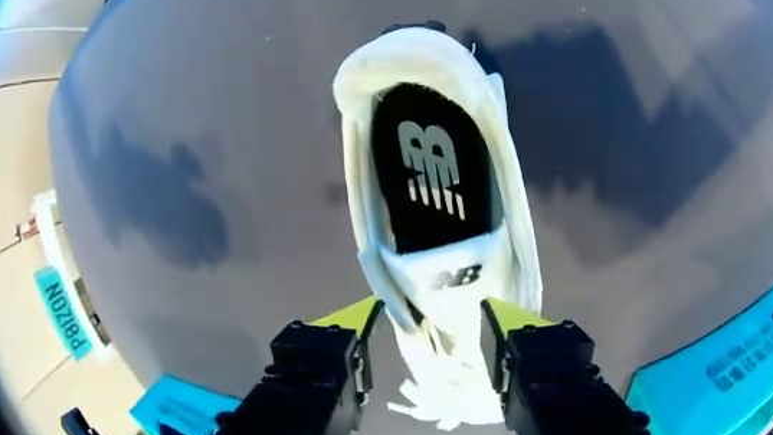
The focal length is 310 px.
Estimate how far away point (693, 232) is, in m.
0.20
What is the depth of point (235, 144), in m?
0.21
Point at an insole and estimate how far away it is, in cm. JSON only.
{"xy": [431, 157], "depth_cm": 16.5}
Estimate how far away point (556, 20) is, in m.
0.18
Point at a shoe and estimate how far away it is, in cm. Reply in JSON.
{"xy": [441, 218], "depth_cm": 17.4}
